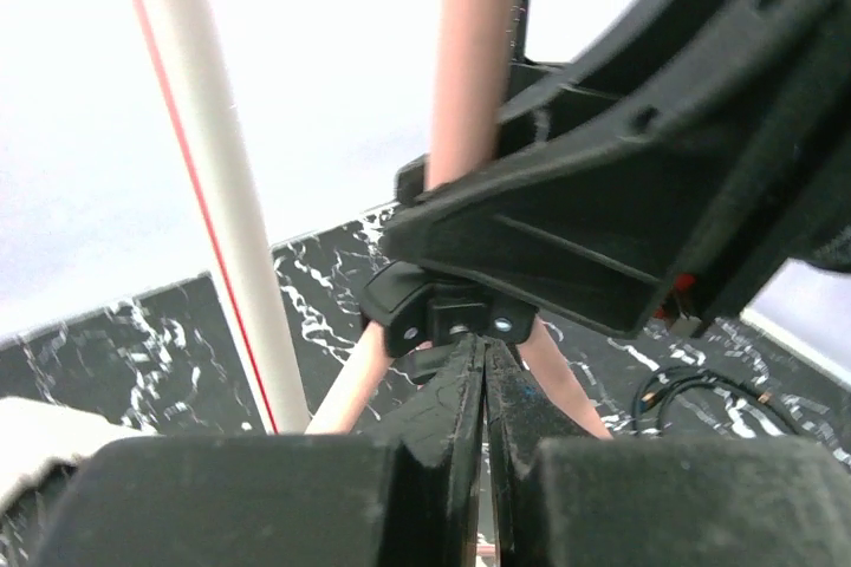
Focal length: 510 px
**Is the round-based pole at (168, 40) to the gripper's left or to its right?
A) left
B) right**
A) left

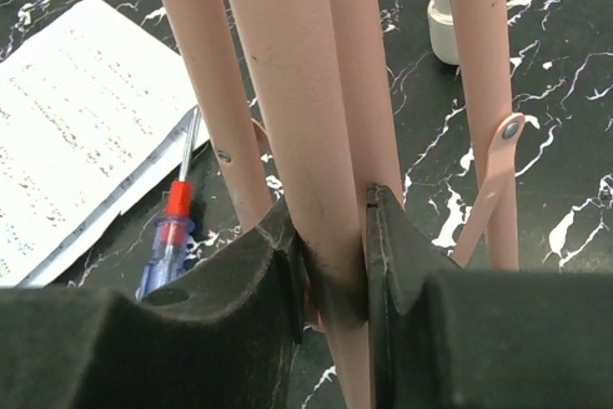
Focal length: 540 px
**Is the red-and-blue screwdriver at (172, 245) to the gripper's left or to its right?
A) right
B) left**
B) left

